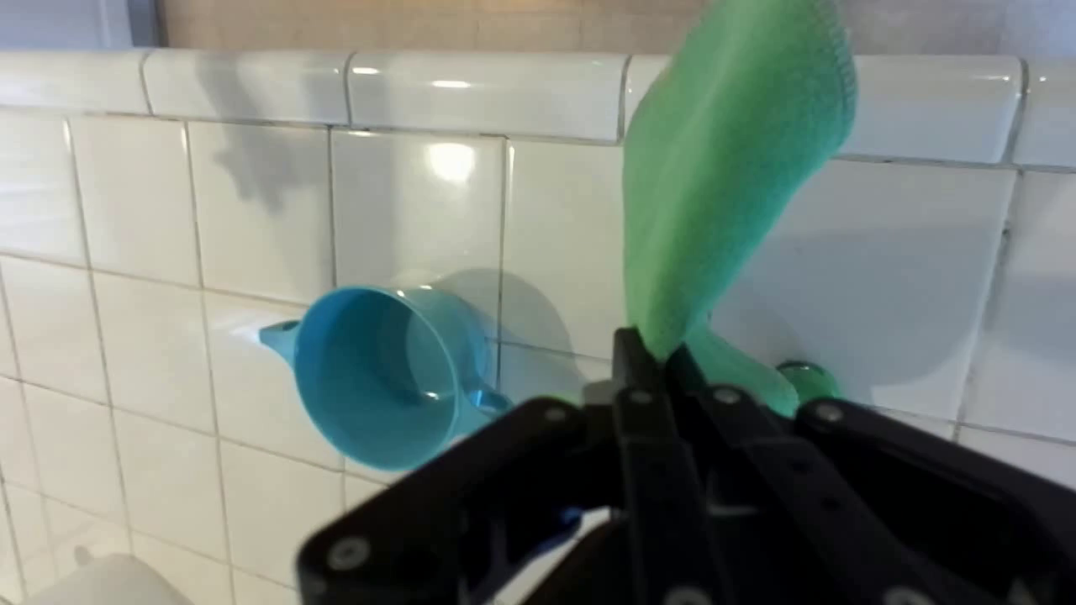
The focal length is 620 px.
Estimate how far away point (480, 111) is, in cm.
32.3
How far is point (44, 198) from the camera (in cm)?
46.1
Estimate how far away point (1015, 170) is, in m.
0.247
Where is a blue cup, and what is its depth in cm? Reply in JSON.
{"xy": [382, 379], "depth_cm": 36.6}
